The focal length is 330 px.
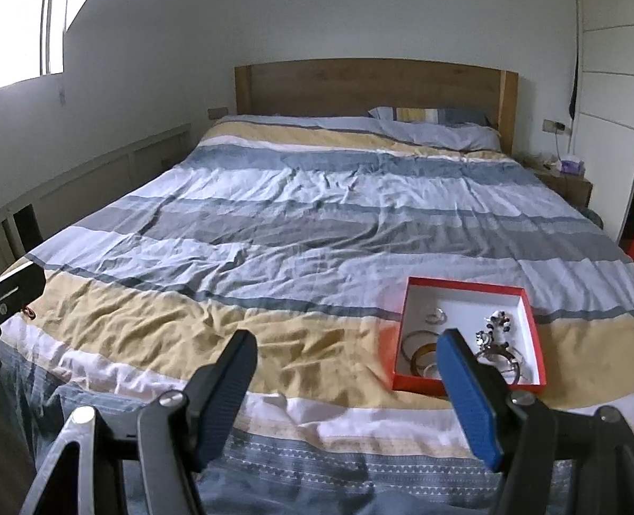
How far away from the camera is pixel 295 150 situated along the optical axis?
1489mm

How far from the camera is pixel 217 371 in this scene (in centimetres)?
9.5

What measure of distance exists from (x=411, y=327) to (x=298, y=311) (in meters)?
0.180

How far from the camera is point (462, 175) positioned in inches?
45.04

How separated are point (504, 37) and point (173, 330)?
89.72 inches

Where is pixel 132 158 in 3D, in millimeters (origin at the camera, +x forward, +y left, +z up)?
(1722, 1157, 597)

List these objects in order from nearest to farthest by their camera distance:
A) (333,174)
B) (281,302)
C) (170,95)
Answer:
(281,302), (333,174), (170,95)

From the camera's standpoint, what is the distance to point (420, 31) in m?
1.589

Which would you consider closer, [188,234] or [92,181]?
[188,234]

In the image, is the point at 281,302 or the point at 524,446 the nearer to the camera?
the point at 524,446

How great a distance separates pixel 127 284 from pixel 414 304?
557mm

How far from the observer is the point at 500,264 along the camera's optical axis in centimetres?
58.7

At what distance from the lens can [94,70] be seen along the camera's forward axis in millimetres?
1227

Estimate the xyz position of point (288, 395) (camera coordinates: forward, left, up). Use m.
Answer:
(0.377, 0.038, -0.170)

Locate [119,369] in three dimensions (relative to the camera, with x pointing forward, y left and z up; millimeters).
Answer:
(404, 300, -168)

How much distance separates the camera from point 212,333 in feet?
1.550

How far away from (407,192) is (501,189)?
1.223 ft

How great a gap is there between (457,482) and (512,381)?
0.585 ft

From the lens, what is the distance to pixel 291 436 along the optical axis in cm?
31.4

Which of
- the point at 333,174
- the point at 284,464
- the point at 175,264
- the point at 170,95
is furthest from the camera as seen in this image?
the point at 170,95

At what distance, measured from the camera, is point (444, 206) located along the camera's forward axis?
87.5cm

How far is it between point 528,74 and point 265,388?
2.266 m

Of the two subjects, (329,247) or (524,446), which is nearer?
(524,446)
